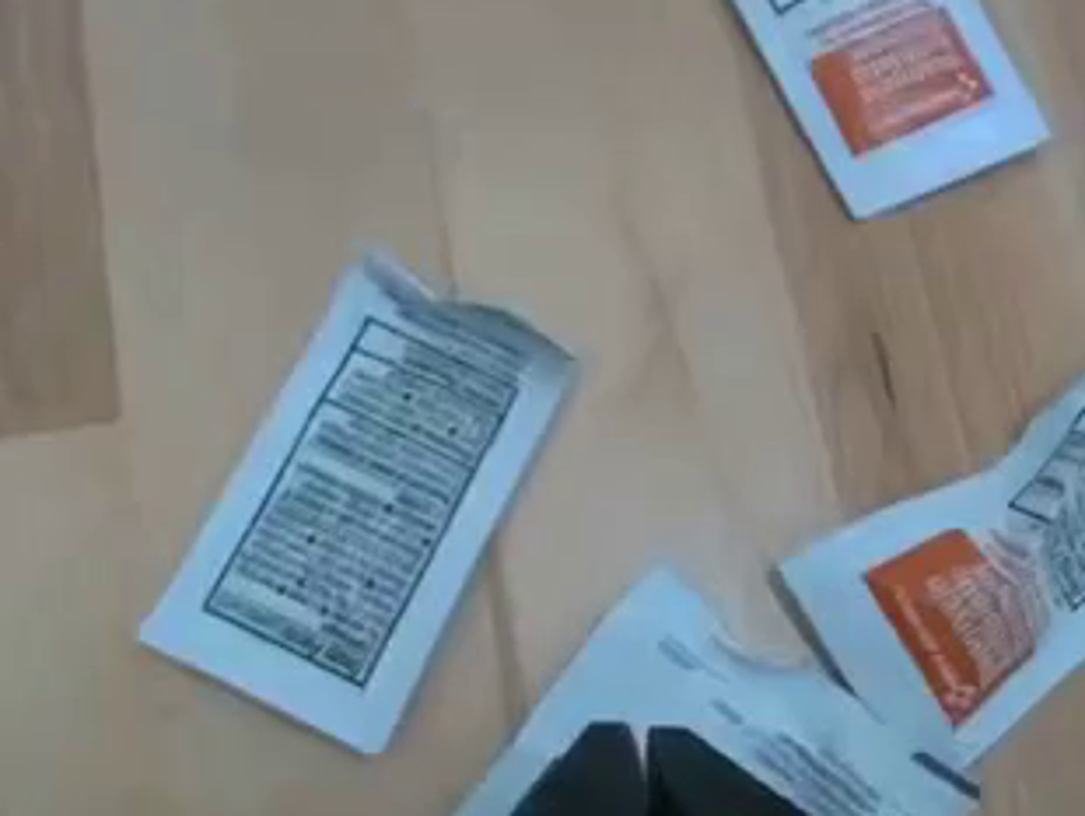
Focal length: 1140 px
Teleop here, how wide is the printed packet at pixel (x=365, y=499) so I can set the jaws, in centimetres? Just about 3.2cm.
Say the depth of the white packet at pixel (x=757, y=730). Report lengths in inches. Maybe 5.4in.
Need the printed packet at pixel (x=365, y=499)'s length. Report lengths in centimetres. I'd say 5.6cm.
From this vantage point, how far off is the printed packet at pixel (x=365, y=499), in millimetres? Its depth is about 140mm.
